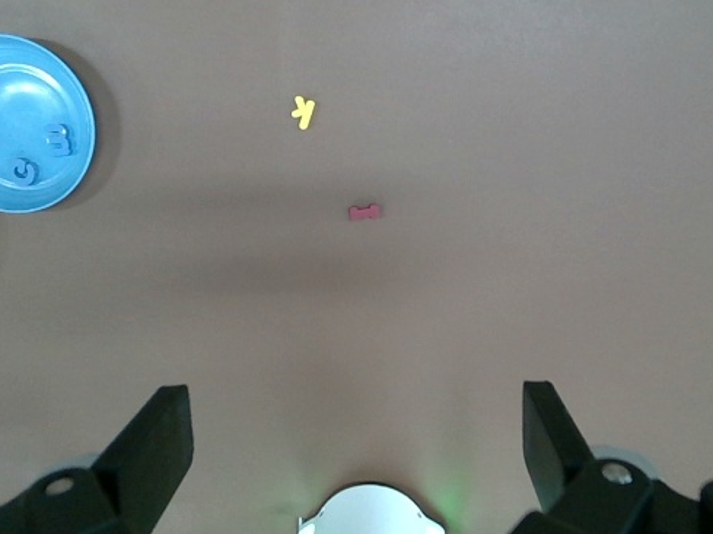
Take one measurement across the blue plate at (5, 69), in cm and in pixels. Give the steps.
Actual span ≈ 19.8 cm
Edges: (10, 35), (10, 212)
Span in the image = 212 - 35 = 177 px
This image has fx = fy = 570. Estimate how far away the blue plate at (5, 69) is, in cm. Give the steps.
Distance from the camera = focal length · actual span / span in the image = 570 · 19.8 / 177 = 63.8 cm
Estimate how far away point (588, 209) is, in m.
0.644
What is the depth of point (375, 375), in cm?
69.1
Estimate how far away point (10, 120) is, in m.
0.640
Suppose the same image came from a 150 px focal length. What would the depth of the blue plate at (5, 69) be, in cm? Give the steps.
Distance from the camera = focal length · actual span / span in the image = 150 · 19.8 / 177 = 16.8 cm
